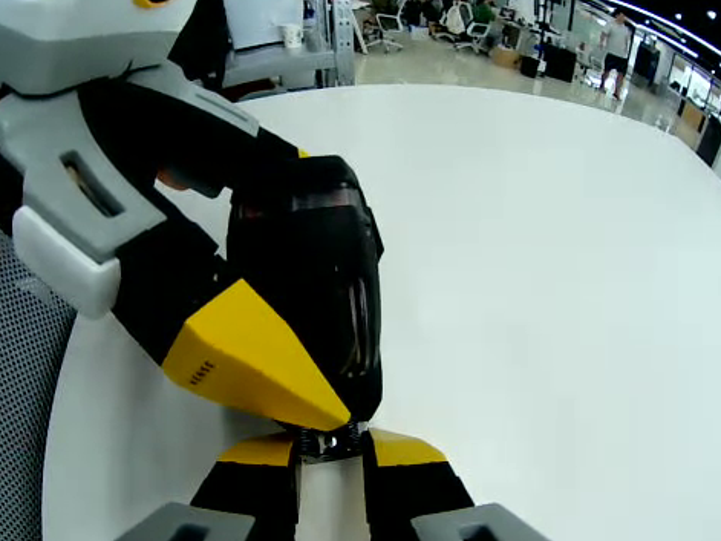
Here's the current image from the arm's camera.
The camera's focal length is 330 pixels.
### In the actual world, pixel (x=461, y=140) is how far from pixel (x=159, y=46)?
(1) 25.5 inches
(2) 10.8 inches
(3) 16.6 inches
(2) 10.8 inches

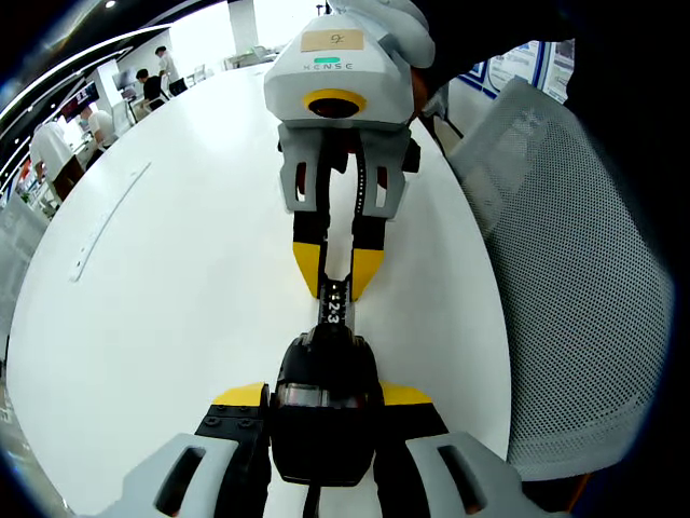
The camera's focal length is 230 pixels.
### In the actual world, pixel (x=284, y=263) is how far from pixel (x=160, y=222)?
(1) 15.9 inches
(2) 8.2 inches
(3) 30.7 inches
(2) 8.2 inches

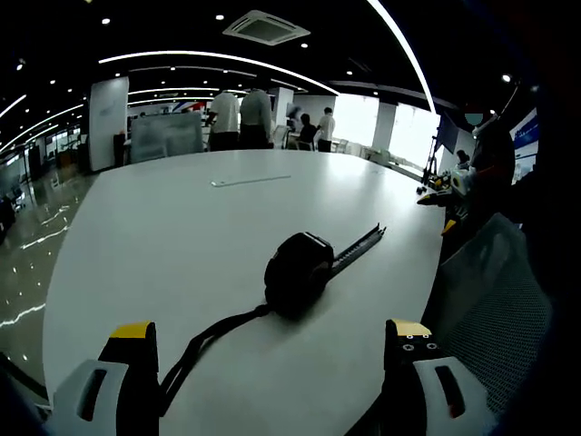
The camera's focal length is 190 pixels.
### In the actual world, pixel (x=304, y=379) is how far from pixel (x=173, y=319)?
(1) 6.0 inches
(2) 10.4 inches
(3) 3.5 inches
(1) 6.0 inches

